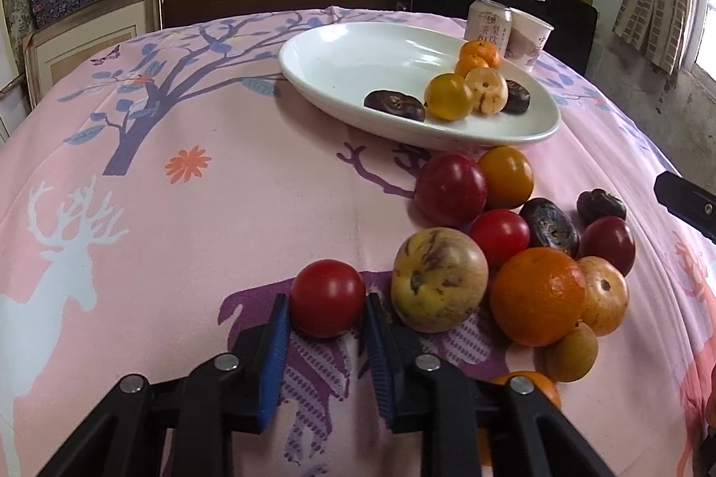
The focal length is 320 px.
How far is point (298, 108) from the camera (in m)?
0.233
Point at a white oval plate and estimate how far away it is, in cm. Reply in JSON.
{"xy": [330, 63], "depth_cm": 27.9}
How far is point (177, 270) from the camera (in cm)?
14.1
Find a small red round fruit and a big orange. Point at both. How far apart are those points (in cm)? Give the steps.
Small red round fruit: at (328, 290), depth ~ 10.8 cm
Big orange: at (538, 296), depth ~ 9.9 cm
Gap across the image ~ 8.1 cm
Depth gap = 10.8 - 9.9 = 0.9 cm
Straight-line distance = sqrt(gap across the image**2 + depth gap**2) = sqrt(8.1**2 + 0.9**2) = 8.1 cm
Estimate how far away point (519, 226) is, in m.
0.132
